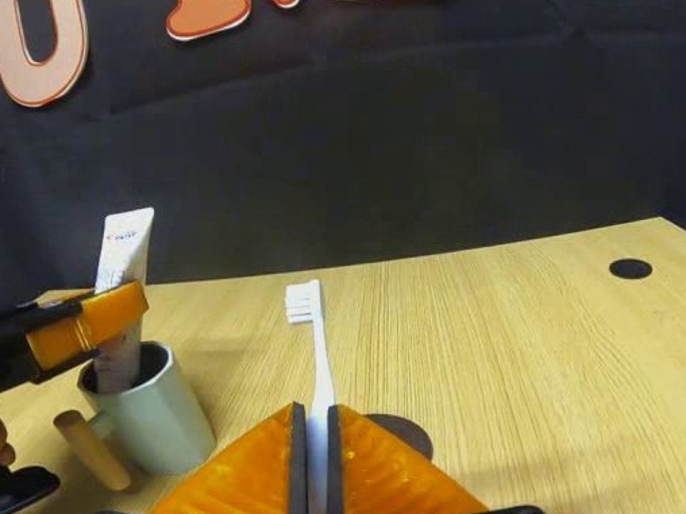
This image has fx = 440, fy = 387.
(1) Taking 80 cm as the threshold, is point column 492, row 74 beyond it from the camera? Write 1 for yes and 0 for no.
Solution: 0
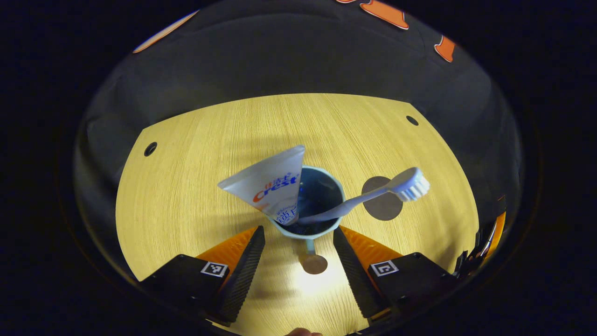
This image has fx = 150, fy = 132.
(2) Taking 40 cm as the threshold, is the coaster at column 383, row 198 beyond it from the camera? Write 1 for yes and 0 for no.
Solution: 0
